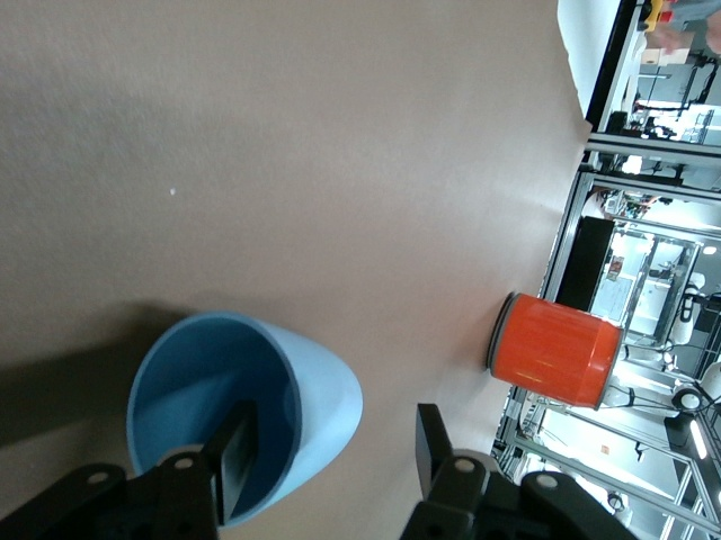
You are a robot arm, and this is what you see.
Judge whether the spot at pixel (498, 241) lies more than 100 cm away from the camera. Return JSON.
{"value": false}
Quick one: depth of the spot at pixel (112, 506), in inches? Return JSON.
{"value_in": 4.0}
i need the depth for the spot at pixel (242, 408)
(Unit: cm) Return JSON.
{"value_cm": 14.9}
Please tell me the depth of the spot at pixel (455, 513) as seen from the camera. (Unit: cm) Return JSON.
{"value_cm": 8.9}
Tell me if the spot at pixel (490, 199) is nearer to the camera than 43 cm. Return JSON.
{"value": false}
